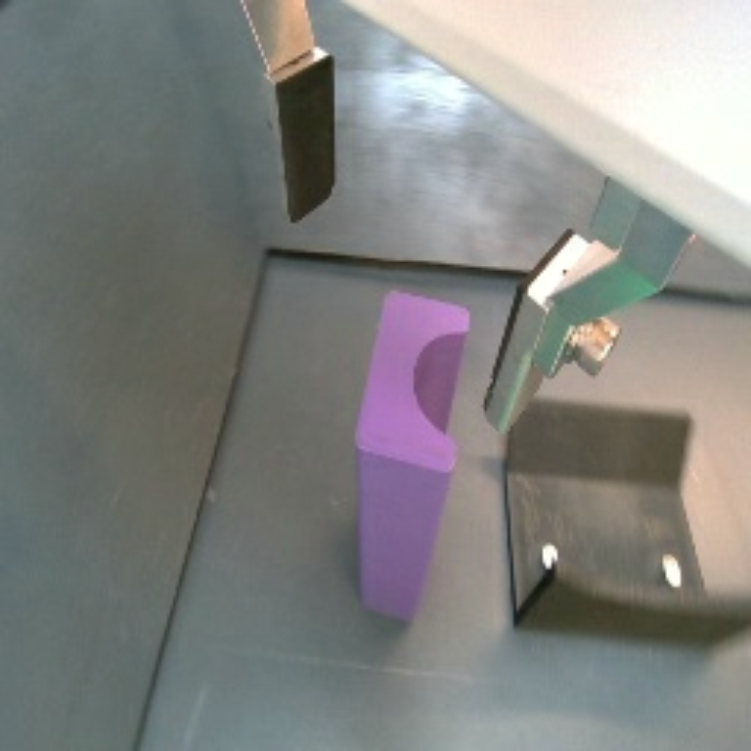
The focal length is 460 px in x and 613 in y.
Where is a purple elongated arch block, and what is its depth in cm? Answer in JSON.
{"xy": [406, 453], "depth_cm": 16.1}
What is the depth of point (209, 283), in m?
0.355
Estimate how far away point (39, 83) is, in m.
0.287
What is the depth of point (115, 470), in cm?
26.8
